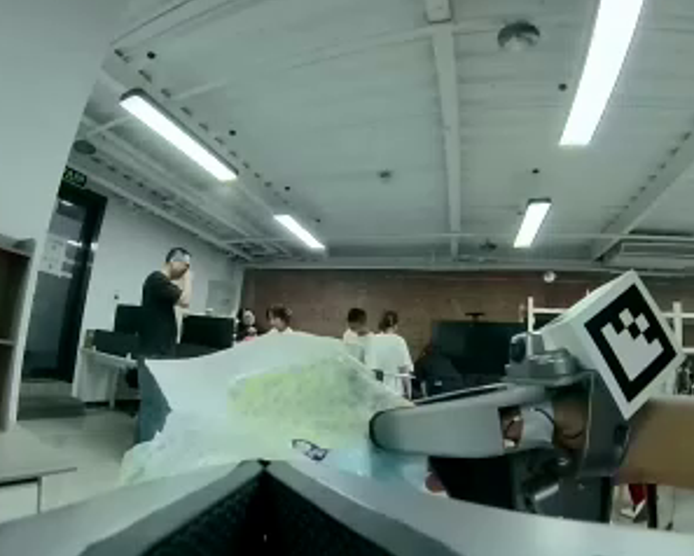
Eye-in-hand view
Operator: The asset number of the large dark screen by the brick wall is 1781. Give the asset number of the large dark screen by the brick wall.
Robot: The large dark screen's asset number is 1781.
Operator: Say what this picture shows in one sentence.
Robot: A wide-angle view of an office-like room with several people in the background, and gripper parts and a crumpled pale sheet-like or bag-like item in the foreground.
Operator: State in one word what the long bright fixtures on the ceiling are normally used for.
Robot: Lighting
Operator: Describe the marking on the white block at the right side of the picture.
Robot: It has a black-and-white square marker pattern, with a thick black border around white blocky shapes.
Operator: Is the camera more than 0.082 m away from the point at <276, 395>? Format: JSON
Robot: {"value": true}
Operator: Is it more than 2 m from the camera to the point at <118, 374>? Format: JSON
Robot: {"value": true}
